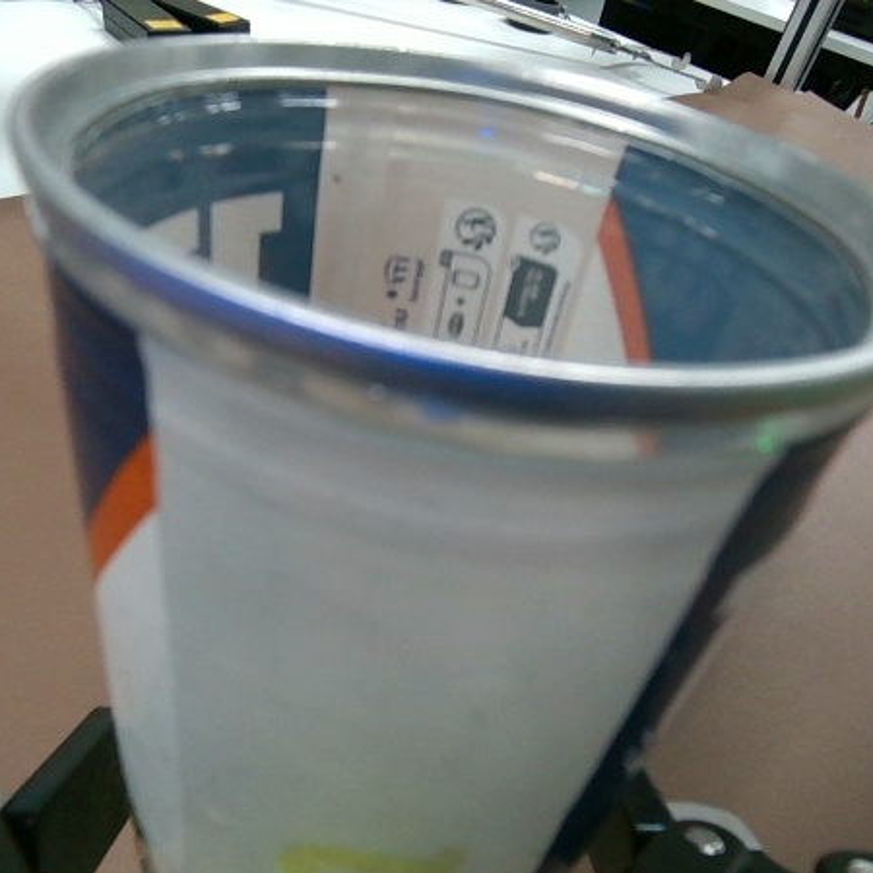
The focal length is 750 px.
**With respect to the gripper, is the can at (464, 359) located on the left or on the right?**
right

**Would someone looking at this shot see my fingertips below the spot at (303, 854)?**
no

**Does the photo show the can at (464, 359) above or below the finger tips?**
above

